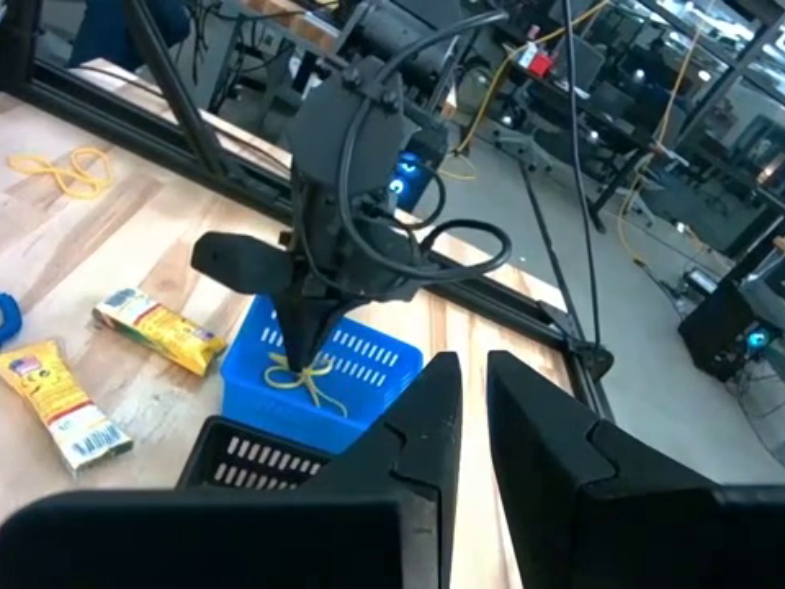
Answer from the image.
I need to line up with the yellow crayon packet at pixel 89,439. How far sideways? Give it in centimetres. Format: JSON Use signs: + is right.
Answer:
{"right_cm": -21.6}
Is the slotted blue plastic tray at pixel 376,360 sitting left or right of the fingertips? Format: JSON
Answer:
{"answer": "left"}
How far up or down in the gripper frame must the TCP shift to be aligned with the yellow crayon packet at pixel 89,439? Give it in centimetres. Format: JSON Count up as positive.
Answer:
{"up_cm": -13.8}
